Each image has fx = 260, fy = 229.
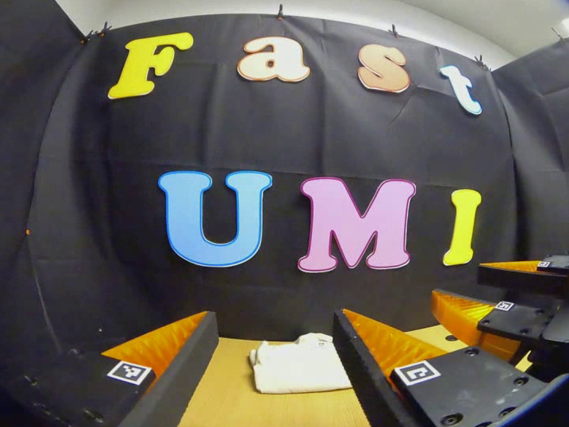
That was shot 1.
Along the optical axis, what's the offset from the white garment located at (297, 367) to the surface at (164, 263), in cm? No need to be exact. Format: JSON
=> {"answer_cm": 17}
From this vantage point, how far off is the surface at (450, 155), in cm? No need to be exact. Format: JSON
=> {"answer_cm": 72}
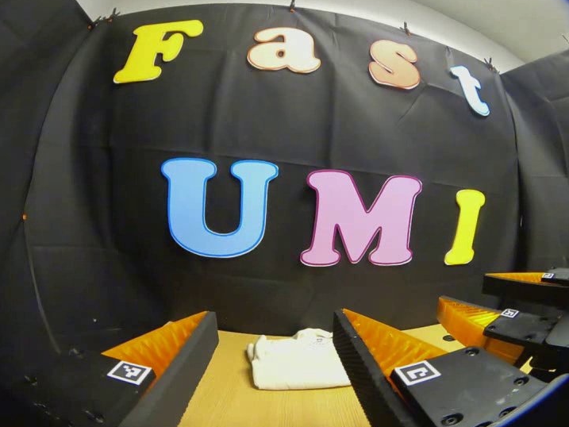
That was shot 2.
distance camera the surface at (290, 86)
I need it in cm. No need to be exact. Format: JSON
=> {"answer_cm": 69}
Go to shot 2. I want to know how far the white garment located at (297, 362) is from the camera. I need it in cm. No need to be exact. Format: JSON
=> {"answer_cm": 57}
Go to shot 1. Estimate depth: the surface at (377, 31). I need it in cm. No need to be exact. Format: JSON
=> {"answer_cm": 71}
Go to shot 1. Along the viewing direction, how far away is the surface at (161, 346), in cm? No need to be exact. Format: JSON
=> {"answer_cm": 9}
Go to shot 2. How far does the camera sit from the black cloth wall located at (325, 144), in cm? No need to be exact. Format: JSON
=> {"answer_cm": 70}
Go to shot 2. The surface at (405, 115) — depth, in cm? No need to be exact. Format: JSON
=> {"answer_cm": 70}
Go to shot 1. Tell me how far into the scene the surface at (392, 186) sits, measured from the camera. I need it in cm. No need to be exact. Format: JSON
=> {"answer_cm": 72}
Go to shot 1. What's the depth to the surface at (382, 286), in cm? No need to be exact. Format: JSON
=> {"answer_cm": 74}
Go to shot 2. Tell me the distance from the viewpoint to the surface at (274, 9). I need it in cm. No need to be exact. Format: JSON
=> {"answer_cm": 67}
